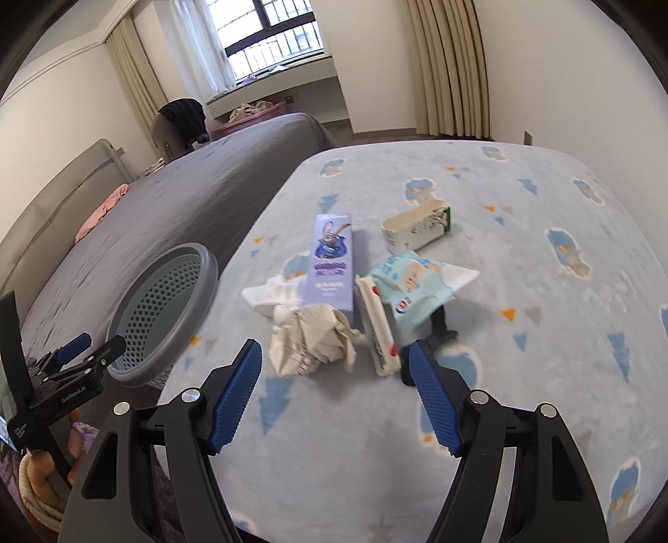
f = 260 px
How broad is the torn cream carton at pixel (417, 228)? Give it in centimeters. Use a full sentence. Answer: The physical width of the torn cream carton at pixel (417, 228) comes out to 4.4cm.
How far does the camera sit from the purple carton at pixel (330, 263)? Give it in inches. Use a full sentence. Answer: The range from the camera to the purple carton at pixel (330, 263) is 10.0in.
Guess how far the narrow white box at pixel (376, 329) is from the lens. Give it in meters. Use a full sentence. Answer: From the lens, the narrow white box at pixel (376, 329) is about 0.204m away.
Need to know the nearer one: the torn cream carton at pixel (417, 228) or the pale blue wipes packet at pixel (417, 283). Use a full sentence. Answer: Of the torn cream carton at pixel (417, 228) and the pale blue wipes packet at pixel (417, 283), the lower depth value goes to the pale blue wipes packet.
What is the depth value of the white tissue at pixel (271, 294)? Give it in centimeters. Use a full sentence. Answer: From where the picture was taken, the white tissue at pixel (271, 294) is about 26.0cm away.
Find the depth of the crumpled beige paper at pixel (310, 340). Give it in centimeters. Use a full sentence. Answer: The z-distance from the camera to the crumpled beige paper at pixel (310, 340) is 16.9cm.
